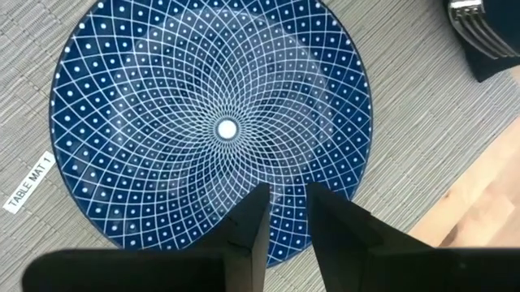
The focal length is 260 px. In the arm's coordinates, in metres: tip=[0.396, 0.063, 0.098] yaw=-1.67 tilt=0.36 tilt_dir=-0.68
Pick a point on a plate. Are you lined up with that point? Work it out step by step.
Plate: at (210, 94)
Spot straight below the gripper: (250, 164)
Gap right in the picture ≈ -0.029 m
Gap up in the picture ≈ 0.050 m
Picture right, in the arm's axes = (cos(yaw), sin(yaw)) = (cos(-1.67), sin(-1.67)) = (-0.099, -0.995)
Picture up, in the arm's axes = (-sin(yaw), cos(yaw)) = (0.995, -0.099)
Move = gap right × picture right + gap up × picture up = -0.029 × (-0.099, -0.995) + 0.050 × (0.995, -0.099) = (0.053, 0.024) m
Goal = tip + move = (0.396, 0.063) + (0.053, 0.024) = (0.449, 0.087) m
Length of the move = √(0.053² + 0.024²) = 0.058 m
Lined up (within 0.02 m)? 0.058 ≥ 0.02, so no
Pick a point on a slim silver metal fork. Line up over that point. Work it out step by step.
Slim silver metal fork: at (483, 40)
Spot straight below the gripper: (250, 164)
Gap right in the picture ≈ 0.192 m
Gap up in the picture ≈ 0.101 m
Picture right, in the arm's axes = (cos(yaw), sin(yaw)) = (cos(-1.67), sin(-1.67)) = (-0.099, -0.995)
Picture up, in the arm's axes = (-sin(yaw), cos(yaw)) = (0.995, -0.099)
Move = gap right × picture right + gap up × picture up = 0.192 × (-0.099, -0.995) + 0.101 × (0.995, -0.099) = (0.081, -0.201) m
Goal = tip + move = (0.396, 0.063) + (0.081, -0.201) = (0.477, -0.138) m
Length of the move = √(0.081² + (-0.201)²) = 0.217 m
Lined up to begin with (within 0.02 m)? 0.217 ≥ 0.02, so no
